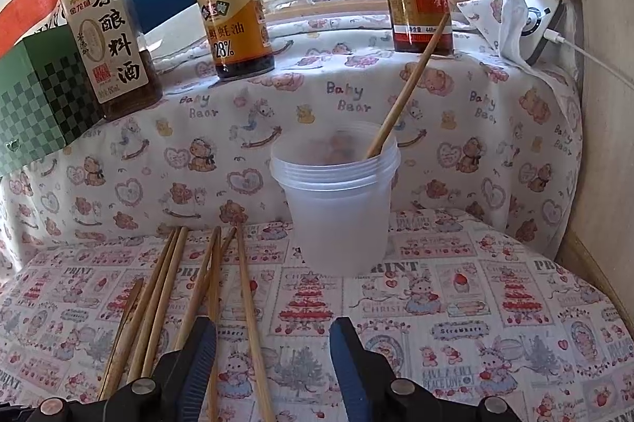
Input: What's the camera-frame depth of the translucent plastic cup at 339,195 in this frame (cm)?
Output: 20.4 cm
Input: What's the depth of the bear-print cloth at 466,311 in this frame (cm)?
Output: 20.5 cm
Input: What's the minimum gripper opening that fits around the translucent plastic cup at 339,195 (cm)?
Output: 7.7 cm
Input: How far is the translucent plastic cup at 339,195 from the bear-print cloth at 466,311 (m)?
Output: 0.130 m
